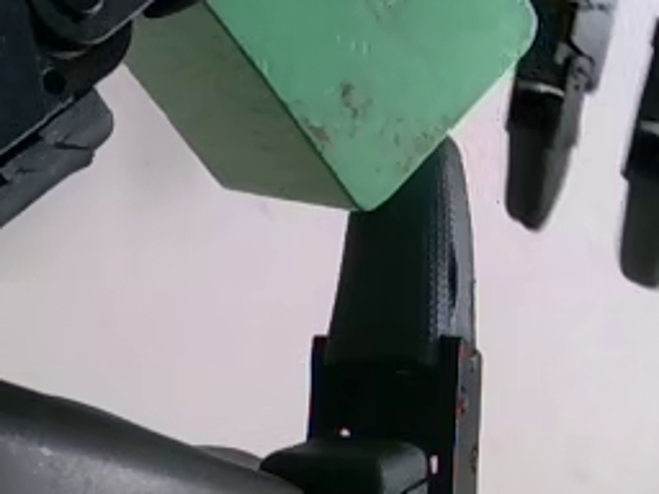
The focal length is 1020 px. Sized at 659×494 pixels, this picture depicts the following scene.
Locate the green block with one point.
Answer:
[341,39]

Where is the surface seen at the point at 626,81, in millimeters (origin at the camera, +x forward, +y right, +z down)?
(519, 147, -83)

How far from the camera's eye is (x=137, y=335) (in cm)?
44.7

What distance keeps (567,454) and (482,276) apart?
201 millimetres

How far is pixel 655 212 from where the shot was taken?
0.352 metres

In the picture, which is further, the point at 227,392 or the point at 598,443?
the point at 598,443

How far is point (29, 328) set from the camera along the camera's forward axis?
41.6 cm

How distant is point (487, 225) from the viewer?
0.521m

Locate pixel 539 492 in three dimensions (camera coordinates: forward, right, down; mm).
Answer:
(693, 139, 165)

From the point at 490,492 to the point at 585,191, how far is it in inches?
8.74

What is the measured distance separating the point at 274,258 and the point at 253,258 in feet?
0.036

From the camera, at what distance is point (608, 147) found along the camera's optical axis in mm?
539

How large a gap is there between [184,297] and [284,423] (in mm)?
116

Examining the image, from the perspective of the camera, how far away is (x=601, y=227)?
57.0cm

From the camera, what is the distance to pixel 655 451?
744mm

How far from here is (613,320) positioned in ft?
2.052
